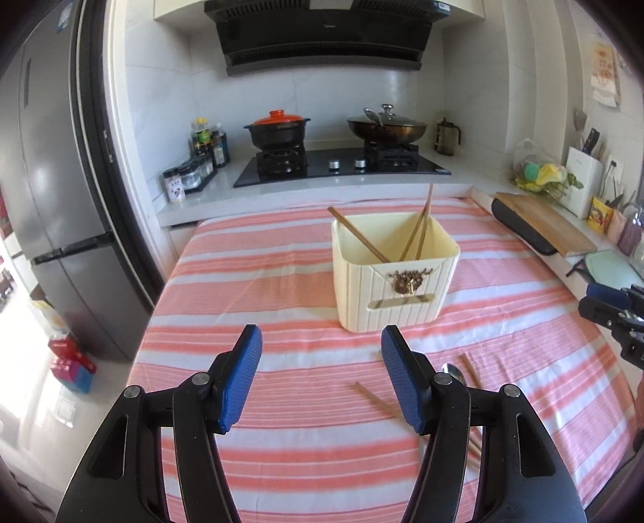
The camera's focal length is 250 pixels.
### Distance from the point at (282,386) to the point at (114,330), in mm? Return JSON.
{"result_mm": 1097}

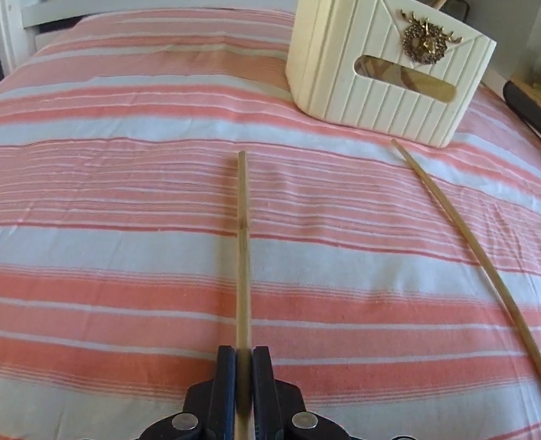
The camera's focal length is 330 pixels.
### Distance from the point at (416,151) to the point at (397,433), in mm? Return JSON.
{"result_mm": 226}

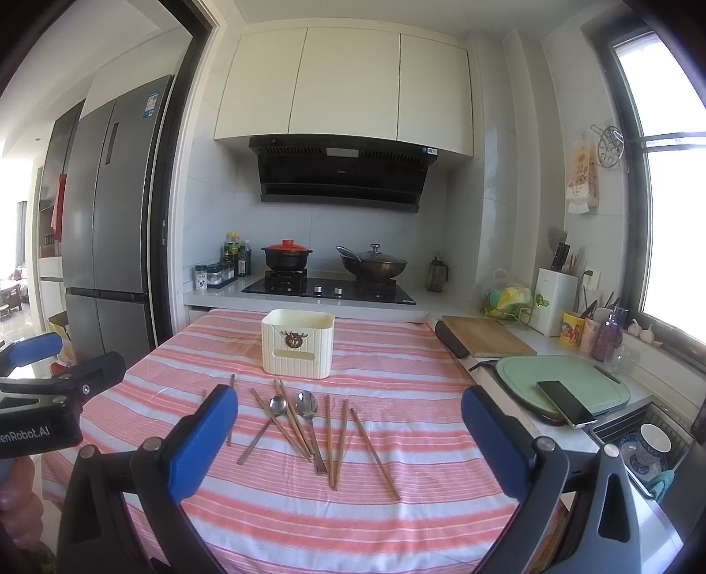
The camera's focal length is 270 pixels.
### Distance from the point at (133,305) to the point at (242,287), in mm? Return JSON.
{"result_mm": 548}

